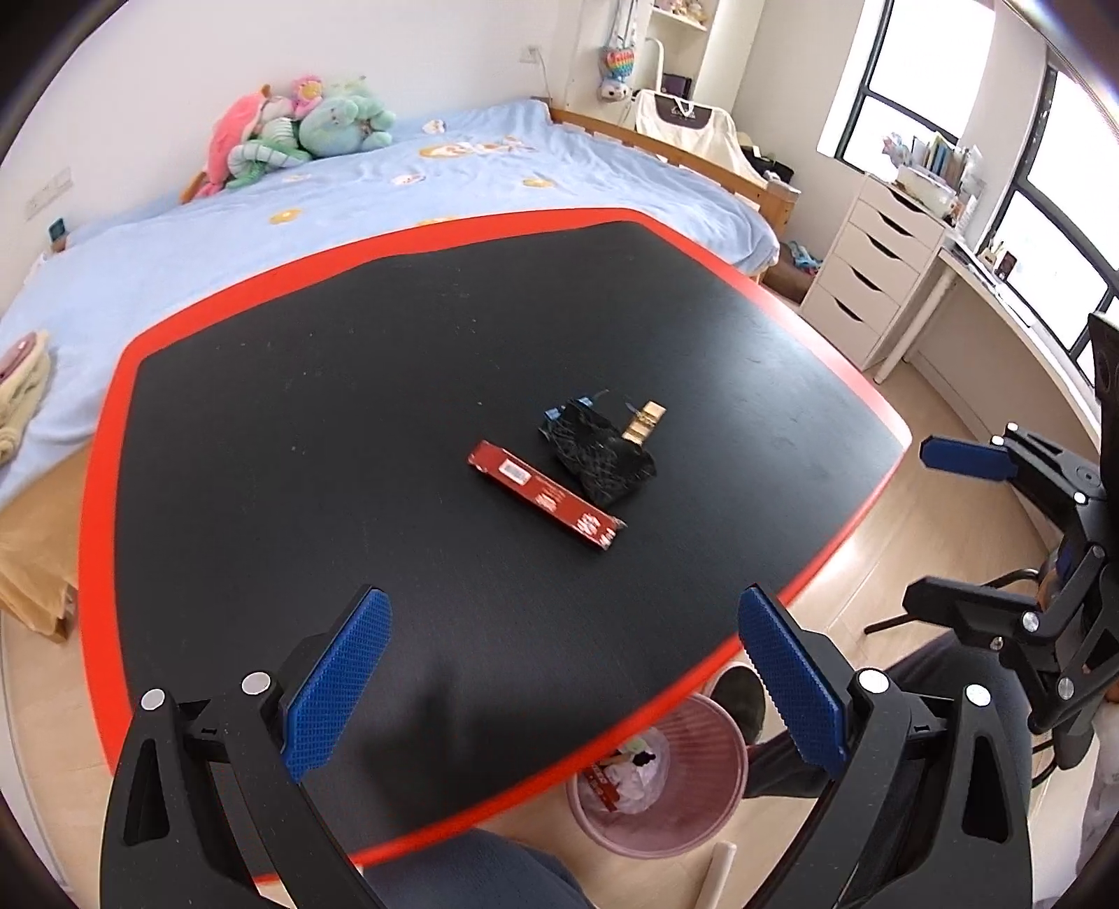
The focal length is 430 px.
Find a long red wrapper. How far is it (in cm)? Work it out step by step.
Pixel: (544, 503)
Endpoints: (474, 448), (614, 537)
Apparent size = sqrt((614 - 474)^2 + (537 - 448)^2) = 166 px
Actual size: about 9.4 cm
Depth = focal length * actual size / apparent size = 430 * 9.4 / 166 = 24.3 cm
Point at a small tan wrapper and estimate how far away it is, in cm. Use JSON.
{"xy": [644, 423], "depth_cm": 28.0}
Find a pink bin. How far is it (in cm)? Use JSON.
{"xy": [657, 777], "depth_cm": 51.7}
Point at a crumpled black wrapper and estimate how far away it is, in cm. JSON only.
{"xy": [601, 455], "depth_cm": 23.4}
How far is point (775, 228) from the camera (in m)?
0.813
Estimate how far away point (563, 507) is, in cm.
22.7
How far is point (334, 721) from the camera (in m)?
0.071
